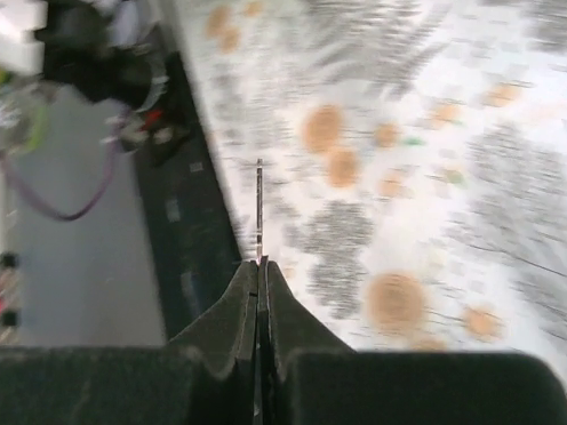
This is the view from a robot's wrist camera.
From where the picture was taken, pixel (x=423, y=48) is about 0.312 m away.
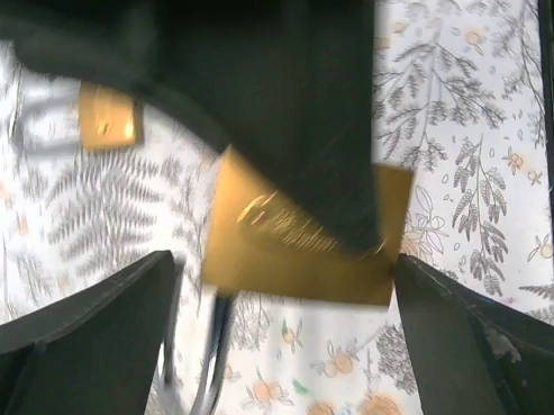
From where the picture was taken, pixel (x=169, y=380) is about 0.320 m away.
